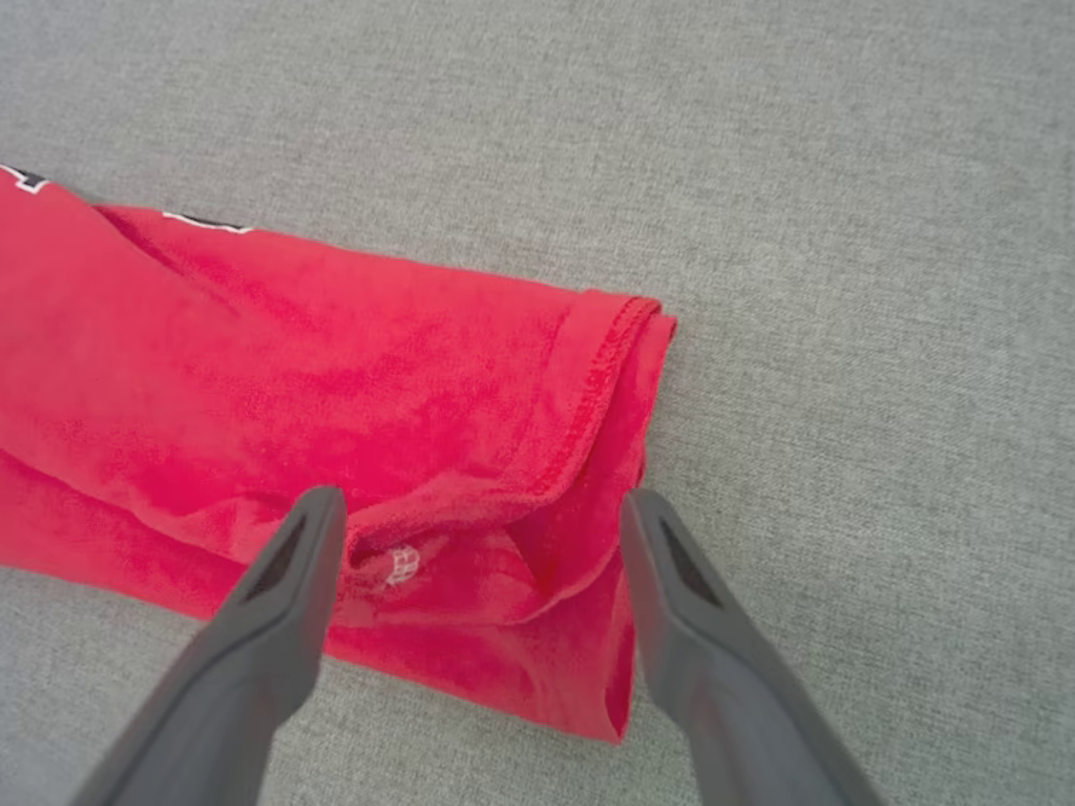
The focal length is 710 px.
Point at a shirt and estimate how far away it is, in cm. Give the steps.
Pixel: (201, 358)
Opposite edges: (94, 585), (193, 220)
Apparent size = sqrt((193 - 94)^2 + (585 - 220)^2) = 378 px
Real size: about 11.9 cm
Distance = focal length * real size / apparent size = 710 * 11.9 / 378 = 22.4 cm
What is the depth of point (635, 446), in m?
0.17
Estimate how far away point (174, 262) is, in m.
0.23
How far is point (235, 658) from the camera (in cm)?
7.6
